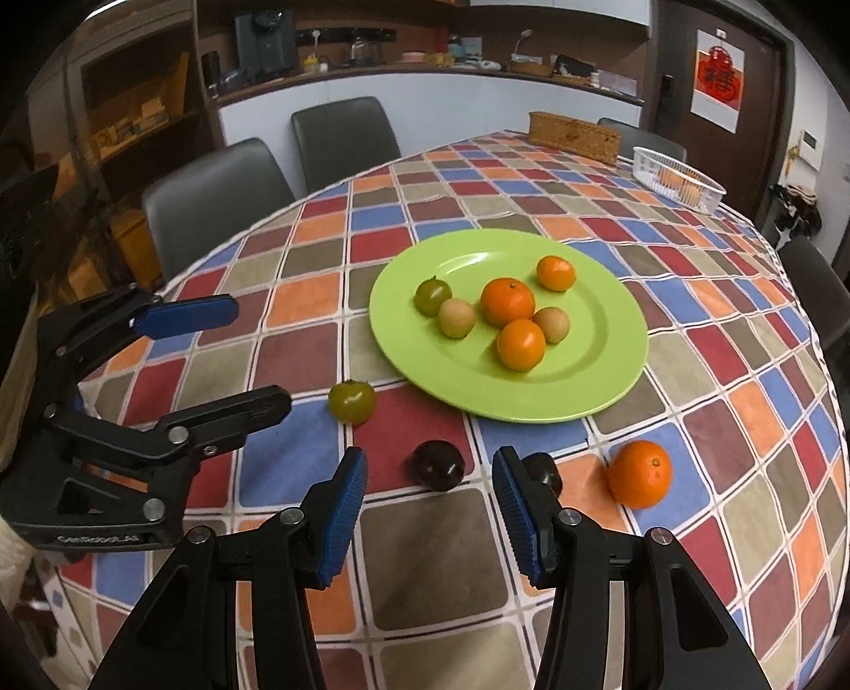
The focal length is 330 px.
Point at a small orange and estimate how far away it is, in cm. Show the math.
Pixel: (506, 298)
Opposite edges: (481, 307), (533, 293)
Size in the image = √((533 - 481)² + (307 - 293)²) = 54 px
Real size ≈ 3.9 cm
Distance = focal length × real size / size in the image = 330 × 3.9 / 54 = 23.8 cm
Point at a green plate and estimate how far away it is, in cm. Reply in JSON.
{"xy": [583, 374], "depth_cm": 20.1}
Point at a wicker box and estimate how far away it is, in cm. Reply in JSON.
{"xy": [597, 142], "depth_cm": 62.2}
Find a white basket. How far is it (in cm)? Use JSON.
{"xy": [656, 171], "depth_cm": 48.9}
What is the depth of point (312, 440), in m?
0.190
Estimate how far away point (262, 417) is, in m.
0.114
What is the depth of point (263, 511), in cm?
15.9
